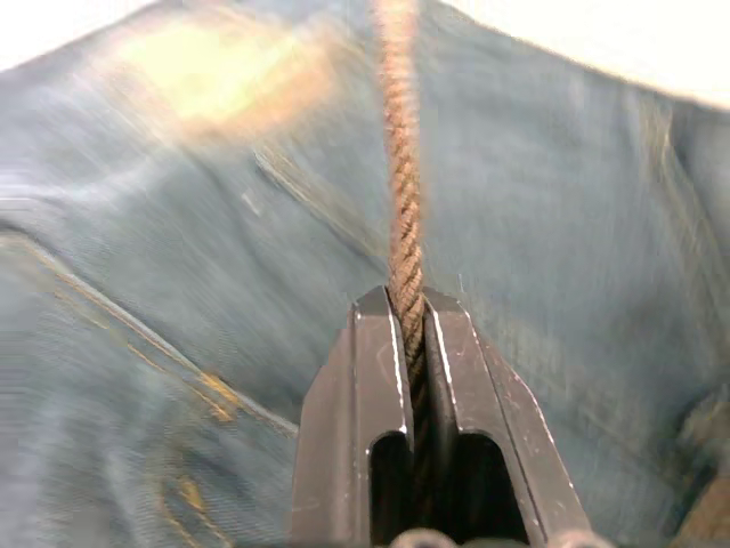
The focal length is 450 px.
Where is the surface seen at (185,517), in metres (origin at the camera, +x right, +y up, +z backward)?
(-0.055, -0.076, -0.137)

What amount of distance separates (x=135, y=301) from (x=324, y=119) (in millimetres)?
126

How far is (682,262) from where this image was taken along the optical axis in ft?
0.547

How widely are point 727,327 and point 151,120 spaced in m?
0.278

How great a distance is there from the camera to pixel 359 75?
0.245m

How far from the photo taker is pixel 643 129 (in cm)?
20.4

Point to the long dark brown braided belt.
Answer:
[399, 193]

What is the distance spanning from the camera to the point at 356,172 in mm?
210

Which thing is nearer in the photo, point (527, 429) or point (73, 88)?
point (527, 429)

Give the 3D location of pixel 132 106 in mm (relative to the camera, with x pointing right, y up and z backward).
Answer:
(-134, 96, -257)

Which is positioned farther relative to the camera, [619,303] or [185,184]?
[185,184]

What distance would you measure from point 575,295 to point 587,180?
0.193ft

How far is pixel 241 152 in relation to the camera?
220 mm

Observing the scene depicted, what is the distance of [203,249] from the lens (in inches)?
7.39

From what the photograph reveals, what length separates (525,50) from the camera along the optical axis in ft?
0.806

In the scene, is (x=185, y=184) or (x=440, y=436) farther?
(x=185, y=184)

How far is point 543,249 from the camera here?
0.179 m

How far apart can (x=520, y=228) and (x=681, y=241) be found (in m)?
0.060
